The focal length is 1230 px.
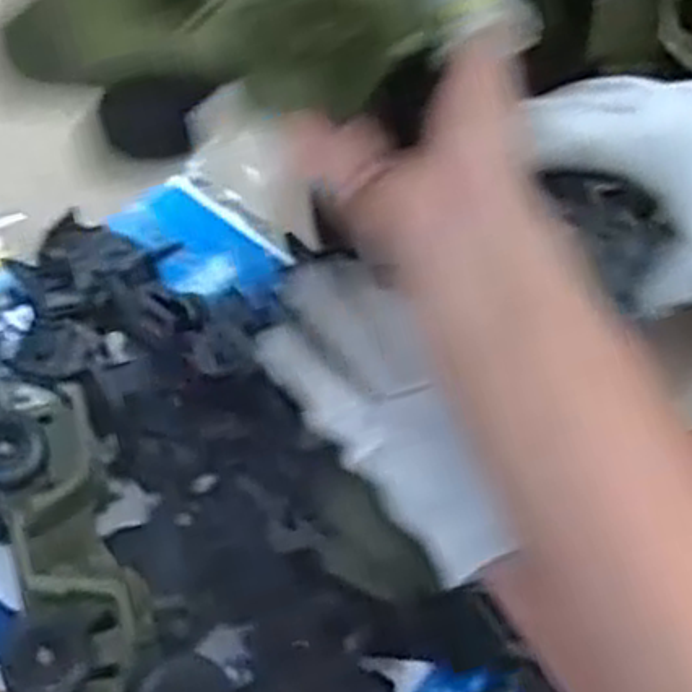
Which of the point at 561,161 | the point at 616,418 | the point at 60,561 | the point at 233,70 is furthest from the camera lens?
the point at 60,561

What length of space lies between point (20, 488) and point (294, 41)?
11.29 inches

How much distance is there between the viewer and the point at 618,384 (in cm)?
37.4

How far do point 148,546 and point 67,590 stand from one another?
92 millimetres

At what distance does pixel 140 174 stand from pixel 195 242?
38.2 cm

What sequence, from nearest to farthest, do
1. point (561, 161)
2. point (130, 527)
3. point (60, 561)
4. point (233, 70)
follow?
1. point (233, 70)
2. point (561, 161)
3. point (60, 561)
4. point (130, 527)

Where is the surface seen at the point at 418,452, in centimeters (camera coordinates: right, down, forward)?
(2.8, 4.1, 47.1)

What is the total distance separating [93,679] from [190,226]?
35.6 centimetres

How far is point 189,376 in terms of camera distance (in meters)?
0.704

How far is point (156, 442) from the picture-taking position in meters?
0.677

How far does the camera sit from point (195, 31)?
1.376 feet

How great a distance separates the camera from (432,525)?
46.8 centimetres

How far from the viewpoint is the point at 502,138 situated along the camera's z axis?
41.7cm

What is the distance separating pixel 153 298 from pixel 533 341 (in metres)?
0.364

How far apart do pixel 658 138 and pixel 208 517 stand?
318mm

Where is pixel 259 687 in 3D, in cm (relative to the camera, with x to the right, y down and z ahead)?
(-4.4, 17.4, 62.1)

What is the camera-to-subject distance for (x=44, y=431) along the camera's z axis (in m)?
0.639

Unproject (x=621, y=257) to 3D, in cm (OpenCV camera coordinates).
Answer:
(12.0, -3.9, 54.6)

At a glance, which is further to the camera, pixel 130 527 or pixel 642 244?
pixel 130 527

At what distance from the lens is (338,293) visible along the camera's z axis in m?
0.517

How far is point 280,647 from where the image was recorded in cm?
65.9

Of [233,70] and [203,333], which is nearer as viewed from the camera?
[233,70]

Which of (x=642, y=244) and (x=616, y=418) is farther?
(x=642, y=244)
